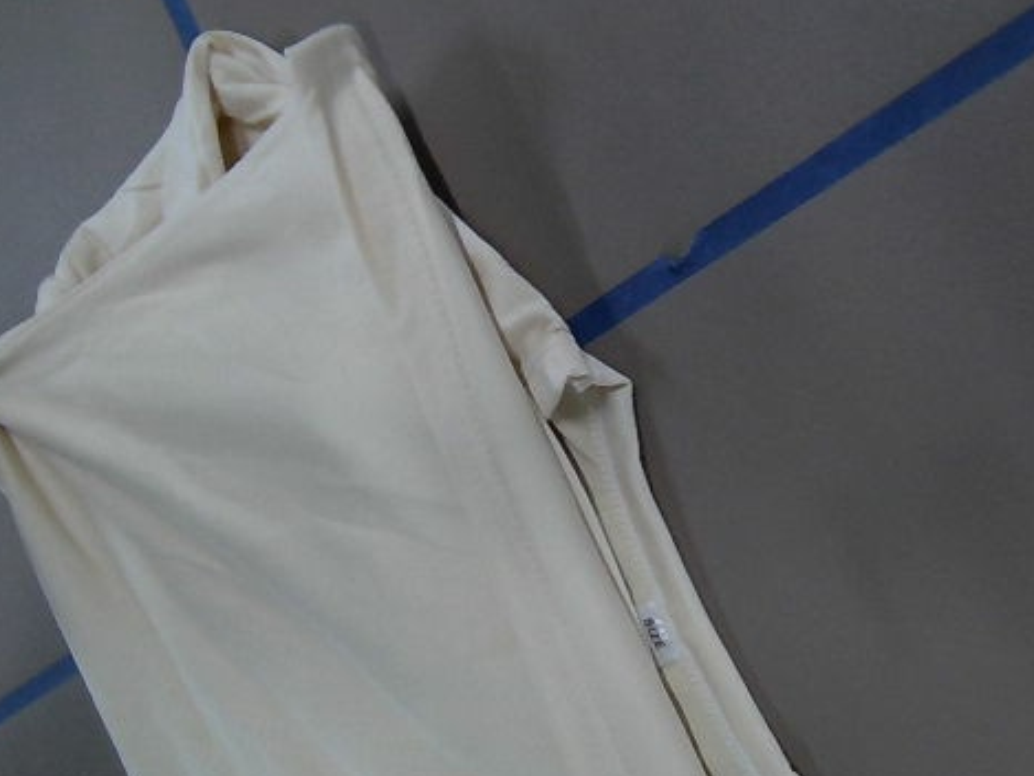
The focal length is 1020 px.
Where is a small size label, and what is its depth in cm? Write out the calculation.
Location: (662, 638)
Endpoints: (646, 603), (672, 659)
Size in pixels = √((672 - 646)² + (659 - 603)²) = 62 px
Physical size ≈ 1.9 cm
Depth = focal length × physical size / size in pixels = 1020 × 1.9 / 62 = 31.3 cm
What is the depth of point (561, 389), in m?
0.299
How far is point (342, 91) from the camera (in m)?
0.320
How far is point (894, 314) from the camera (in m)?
0.265
